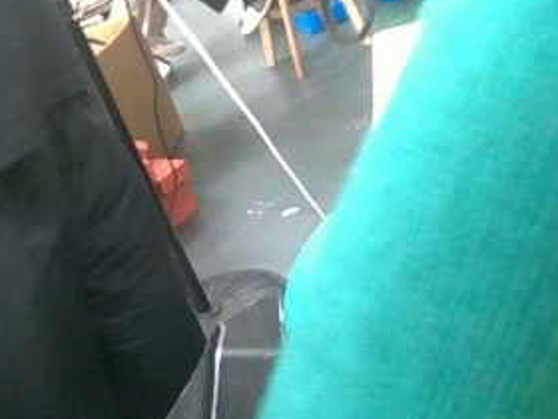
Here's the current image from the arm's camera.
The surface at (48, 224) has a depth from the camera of 59.5 centimeters.
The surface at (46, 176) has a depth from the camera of 59.7 centimeters.
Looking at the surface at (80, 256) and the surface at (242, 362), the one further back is the surface at (80, 256).
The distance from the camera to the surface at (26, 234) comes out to 58.3 centimeters.
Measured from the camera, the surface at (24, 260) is 58.1 centimeters away.
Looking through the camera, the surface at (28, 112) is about 57.6 centimeters away.
